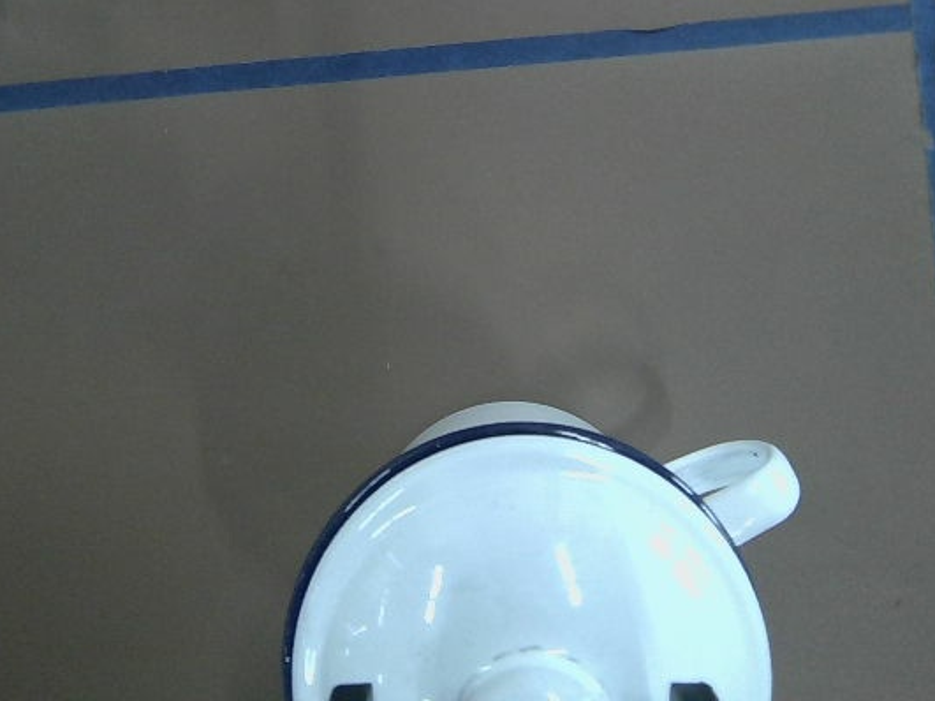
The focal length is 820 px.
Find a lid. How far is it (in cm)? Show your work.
Pixel: (504, 546)
Opposite edges: (309, 561), (740, 561)
Apparent size = 740 − 309 = 431 px
Physical size ≈ 9.9 cm
Distance from the camera = focal length × physical size ÷ apparent size = 820 × 9.9 ÷ 431 = 18.8 cm
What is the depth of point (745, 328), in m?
0.29
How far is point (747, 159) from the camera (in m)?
0.29
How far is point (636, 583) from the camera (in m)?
0.18
